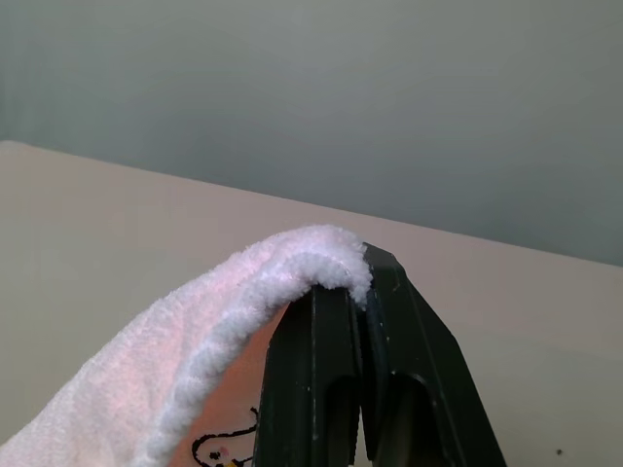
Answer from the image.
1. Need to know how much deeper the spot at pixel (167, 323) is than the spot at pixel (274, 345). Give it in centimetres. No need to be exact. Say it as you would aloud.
Three centimetres
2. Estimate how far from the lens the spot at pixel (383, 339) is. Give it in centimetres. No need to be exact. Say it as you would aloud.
Six centimetres
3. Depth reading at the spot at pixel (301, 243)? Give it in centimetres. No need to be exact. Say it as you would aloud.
Eight centimetres
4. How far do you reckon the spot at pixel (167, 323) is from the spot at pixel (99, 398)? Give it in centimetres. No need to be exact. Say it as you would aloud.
Three centimetres
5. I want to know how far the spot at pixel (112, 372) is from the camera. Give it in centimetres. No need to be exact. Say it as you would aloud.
Ten centimetres
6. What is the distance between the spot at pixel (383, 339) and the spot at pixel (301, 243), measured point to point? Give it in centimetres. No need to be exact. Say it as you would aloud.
Three centimetres
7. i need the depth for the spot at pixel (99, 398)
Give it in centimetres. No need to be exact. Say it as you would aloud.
Ten centimetres
